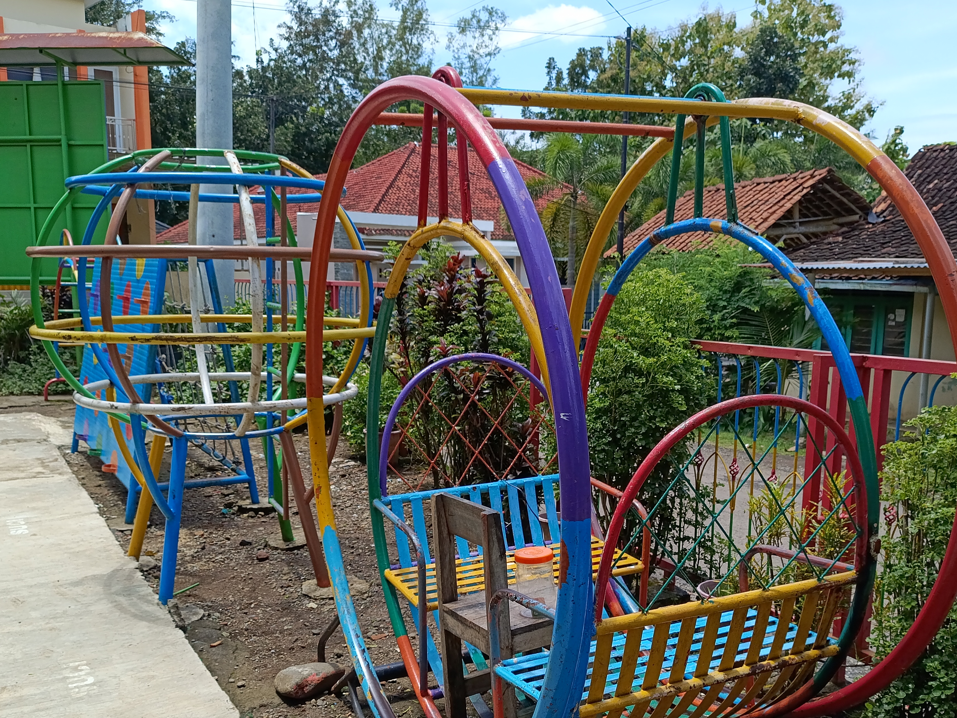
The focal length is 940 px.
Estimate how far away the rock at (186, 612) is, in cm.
391.8
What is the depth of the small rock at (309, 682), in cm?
324.9
